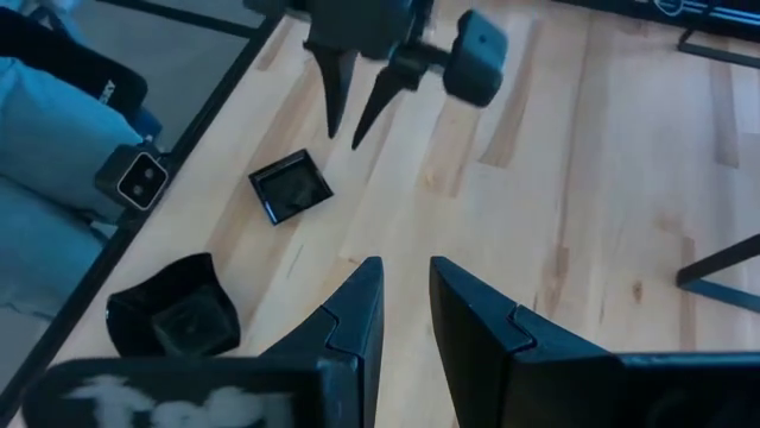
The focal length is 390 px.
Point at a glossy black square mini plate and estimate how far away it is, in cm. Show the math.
Pixel: (291, 188)
Opposite edges: (261, 200), (319, 171)
Size in the image = √((319 - 261)² + (200 - 171)²) = 65 px
True size ≈ 6.1 cm
Depth = focal length × true size / size in the image = 390 × 6.1 / 65 = 36.6 cm
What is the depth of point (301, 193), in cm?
36.8
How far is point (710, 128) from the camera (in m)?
0.410
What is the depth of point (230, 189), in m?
0.379
